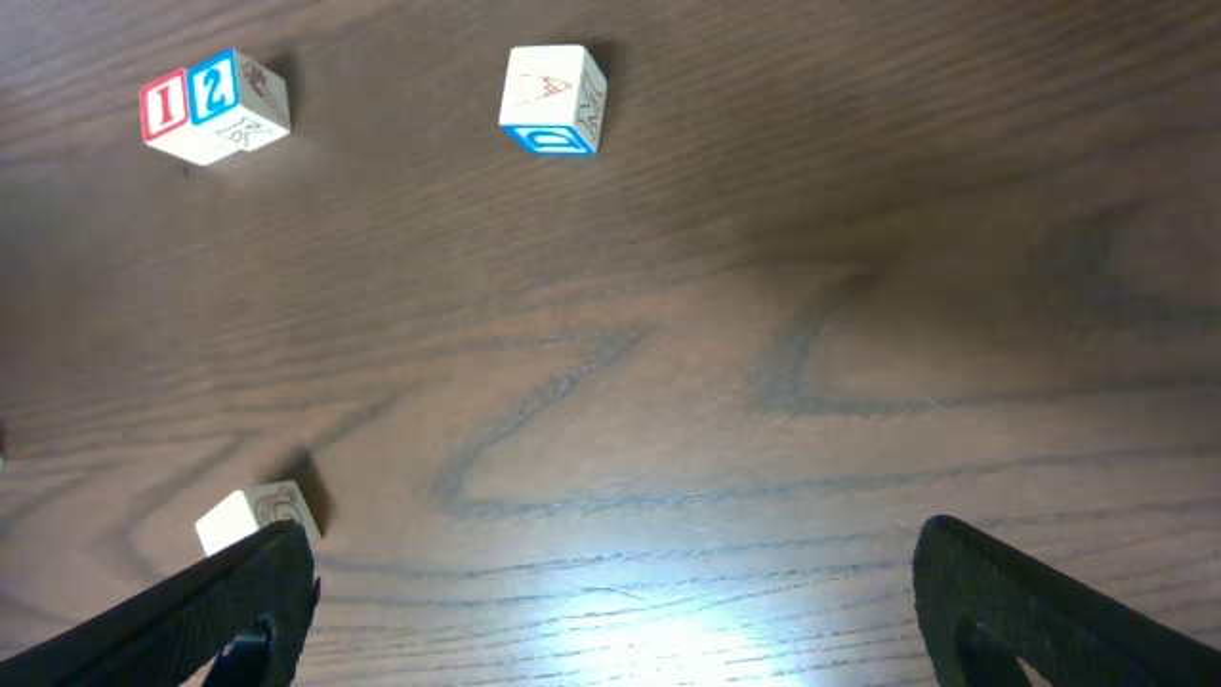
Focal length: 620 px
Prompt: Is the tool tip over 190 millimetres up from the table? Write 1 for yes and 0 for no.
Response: 0

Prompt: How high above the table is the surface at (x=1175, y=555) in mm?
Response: roughly 0 millimetres

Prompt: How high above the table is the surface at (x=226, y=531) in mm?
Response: roughly 30 millimetres

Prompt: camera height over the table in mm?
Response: roughly 225 millimetres

